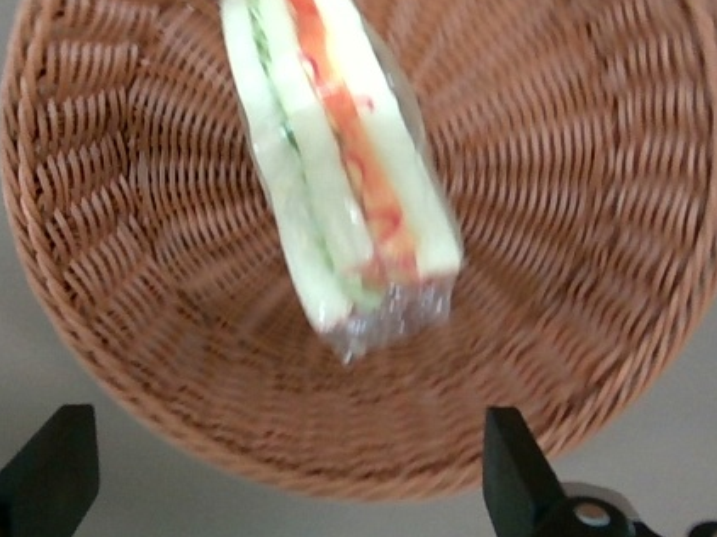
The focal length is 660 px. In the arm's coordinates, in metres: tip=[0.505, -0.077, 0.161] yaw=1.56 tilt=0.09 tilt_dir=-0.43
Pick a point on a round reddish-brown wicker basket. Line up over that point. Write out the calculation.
Round reddish-brown wicker basket: pixel (549, 0)
Where the gripper would land: (329, 232)
Error right in the image ≈ 0.094 m
Error up in the image ≈ 0.105 m
Image right, in the arm's axes = (cos(yaw), sin(yaw)) = (cos(1.56), sin(1.56)) = (0.011, 1.000)
Image up, in the arm's axes = (-sin(yaw), cos(yaw)) = (-1.000, 0.011)
Move = error right × image right + error up × image up = 0.094 × (0.011, 1.000) + 0.105 × (-1.000, 0.011) = (-0.104, 0.095) m
New position = tip + move = (0.505, -0.077) + (-0.104, 0.095) = (0.401, 0.018) m
Distance to move = √((-0.104)² + 0.095²) = 0.141 m
Already lined up (within 0.02 m)? 0.141 ≥ 0.02, so no
